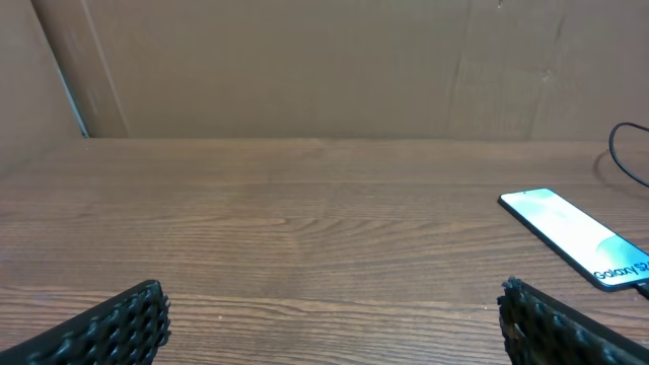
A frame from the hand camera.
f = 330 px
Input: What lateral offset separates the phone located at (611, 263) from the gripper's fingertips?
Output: 0.280m right
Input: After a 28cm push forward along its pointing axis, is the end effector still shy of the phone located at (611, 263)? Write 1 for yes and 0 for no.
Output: 0
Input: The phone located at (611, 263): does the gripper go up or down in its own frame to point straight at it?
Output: down
